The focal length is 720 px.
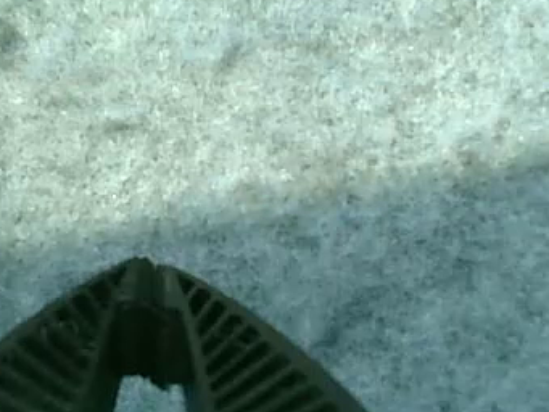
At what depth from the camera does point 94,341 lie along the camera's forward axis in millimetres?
103

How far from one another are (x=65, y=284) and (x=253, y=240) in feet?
0.131

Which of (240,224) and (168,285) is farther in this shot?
(240,224)

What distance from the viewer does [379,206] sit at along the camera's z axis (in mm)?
154

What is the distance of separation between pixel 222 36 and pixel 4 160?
5.6cm

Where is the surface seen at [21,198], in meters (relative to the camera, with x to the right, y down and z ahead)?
(-0.054, -0.001, 0.151)

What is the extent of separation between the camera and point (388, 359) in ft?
0.487

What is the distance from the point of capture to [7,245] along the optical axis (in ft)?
0.490

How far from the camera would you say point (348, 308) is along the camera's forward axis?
0.492 ft

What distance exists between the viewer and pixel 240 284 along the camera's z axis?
15.0cm

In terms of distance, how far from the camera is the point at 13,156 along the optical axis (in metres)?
0.153

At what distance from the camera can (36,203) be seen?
5.95 inches

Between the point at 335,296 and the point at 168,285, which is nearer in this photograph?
the point at 168,285

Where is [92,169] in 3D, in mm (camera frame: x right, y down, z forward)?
(-39, -8, 153)

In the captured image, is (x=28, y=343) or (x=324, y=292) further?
(x=324, y=292)

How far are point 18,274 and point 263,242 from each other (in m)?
0.051

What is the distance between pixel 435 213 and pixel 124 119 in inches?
2.70

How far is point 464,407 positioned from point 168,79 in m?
0.089

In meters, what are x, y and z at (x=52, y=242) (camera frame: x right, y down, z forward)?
(-0.047, 0.008, 0.150)

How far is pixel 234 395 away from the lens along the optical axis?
0.316 feet

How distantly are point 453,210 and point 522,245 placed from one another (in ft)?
0.049
